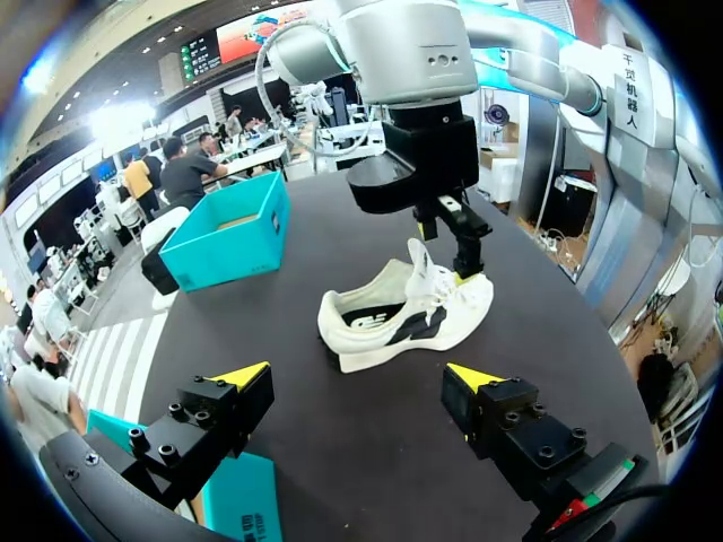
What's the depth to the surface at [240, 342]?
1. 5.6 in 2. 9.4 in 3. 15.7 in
3. 15.7 in
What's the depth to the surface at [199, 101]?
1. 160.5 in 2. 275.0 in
1. 160.5 in
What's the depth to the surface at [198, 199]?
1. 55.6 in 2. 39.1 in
1. 55.6 in
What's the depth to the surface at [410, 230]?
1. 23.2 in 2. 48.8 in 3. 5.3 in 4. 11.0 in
1. 23.2 in
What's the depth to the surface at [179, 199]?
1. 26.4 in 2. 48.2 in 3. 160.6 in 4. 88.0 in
2. 48.2 in
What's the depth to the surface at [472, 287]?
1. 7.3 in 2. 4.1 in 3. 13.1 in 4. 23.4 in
3. 13.1 in
